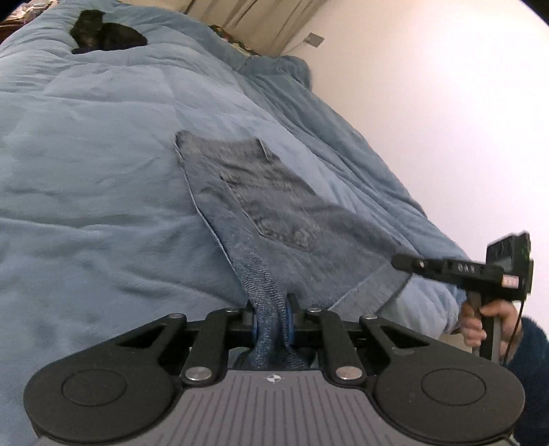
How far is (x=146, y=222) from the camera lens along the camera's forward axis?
24.0 centimetres

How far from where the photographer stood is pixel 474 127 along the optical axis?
749 millimetres

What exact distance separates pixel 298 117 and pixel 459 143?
0.720m

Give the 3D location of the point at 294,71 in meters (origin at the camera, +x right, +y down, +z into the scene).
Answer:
(0.105, -0.962, 1.244)

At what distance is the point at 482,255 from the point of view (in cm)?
76.8

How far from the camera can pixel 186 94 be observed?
485 millimetres

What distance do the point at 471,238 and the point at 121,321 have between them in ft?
3.610

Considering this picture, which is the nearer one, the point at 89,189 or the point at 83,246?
the point at 83,246

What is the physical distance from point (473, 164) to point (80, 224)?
1.188 m

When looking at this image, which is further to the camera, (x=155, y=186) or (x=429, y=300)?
(x=429, y=300)

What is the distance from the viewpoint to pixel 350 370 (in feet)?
0.203

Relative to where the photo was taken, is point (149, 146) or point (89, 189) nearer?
point (89, 189)

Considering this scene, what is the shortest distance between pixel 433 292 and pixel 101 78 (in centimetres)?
90.2

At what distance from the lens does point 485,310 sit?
23.7cm

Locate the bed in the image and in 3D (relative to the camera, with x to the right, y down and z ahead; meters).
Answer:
(103, 172), at (-0.207, -0.081, 0.249)

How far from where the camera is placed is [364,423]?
43 mm

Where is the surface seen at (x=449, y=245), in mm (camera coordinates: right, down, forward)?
(570, 22, 702)

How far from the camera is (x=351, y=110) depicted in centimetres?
117.8
